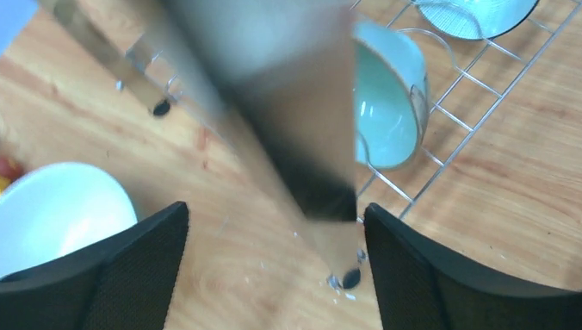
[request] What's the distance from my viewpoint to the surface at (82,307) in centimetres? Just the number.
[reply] 7.4
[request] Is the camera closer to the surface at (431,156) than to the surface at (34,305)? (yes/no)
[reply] no
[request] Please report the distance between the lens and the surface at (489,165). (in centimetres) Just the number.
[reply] 32.7
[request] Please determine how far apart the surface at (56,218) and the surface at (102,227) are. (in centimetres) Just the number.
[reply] 4.2
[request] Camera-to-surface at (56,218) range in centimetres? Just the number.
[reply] 34.5
